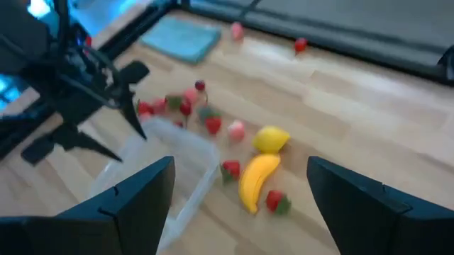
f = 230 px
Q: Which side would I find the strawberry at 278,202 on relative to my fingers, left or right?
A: right
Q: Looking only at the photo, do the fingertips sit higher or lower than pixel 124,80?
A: lower
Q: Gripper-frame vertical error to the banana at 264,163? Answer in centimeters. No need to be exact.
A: 13 centimeters down
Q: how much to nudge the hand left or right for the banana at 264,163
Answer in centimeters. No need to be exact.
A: 5 centimeters right
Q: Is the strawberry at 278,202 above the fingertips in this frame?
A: no
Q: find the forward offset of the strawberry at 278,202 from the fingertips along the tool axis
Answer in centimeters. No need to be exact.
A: 18 centimeters
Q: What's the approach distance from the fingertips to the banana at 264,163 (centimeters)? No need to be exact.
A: 23 centimeters
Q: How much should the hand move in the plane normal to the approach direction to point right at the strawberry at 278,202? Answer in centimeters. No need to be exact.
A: 6 centimeters right, 16 centimeters down
